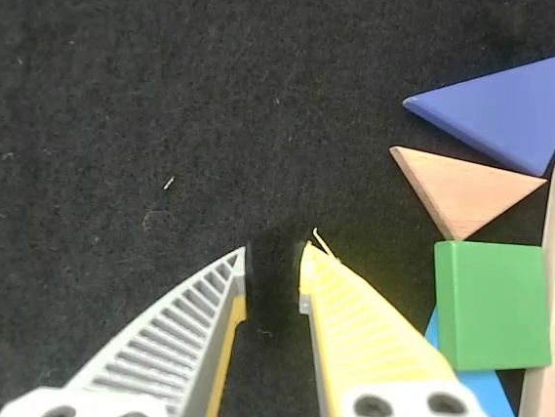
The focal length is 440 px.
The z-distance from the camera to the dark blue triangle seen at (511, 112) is 5.4 inches.
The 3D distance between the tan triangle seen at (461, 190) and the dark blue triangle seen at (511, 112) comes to 1.2 inches.
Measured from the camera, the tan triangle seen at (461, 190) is 5.2 inches away.
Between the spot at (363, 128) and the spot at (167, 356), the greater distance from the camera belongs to the spot at (363, 128).
